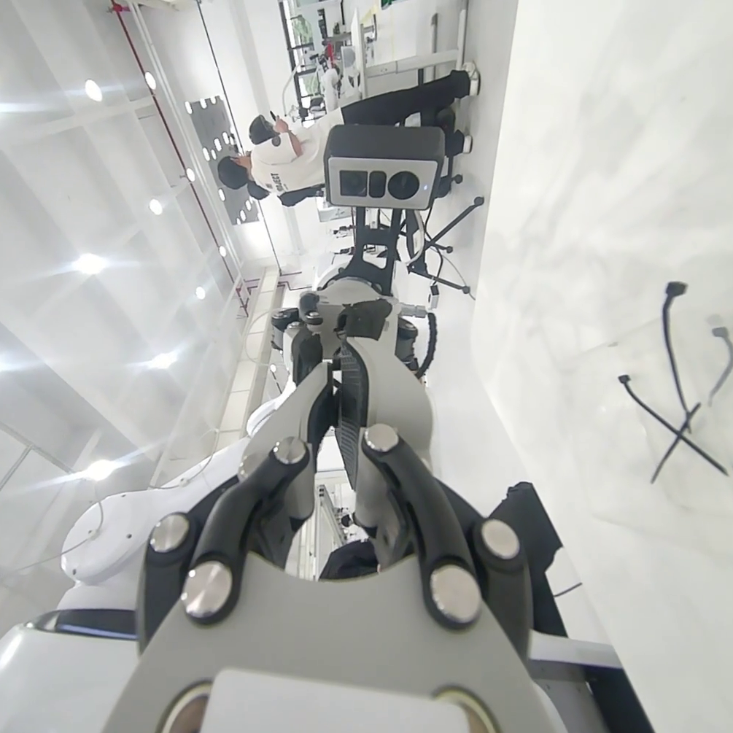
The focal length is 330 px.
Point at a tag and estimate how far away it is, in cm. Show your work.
Location: (262, 720)
Edge pixels: (203, 719), (466, 719)
Apparent size = 466 - 203 = 263 px
Real size ≈ 3.7 cm
Depth = focal length * real size / apparent size = 330 * 3.7 / 263 = 4.6 cm
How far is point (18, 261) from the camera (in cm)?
320.3
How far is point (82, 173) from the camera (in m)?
3.94
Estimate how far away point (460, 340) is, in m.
2.75
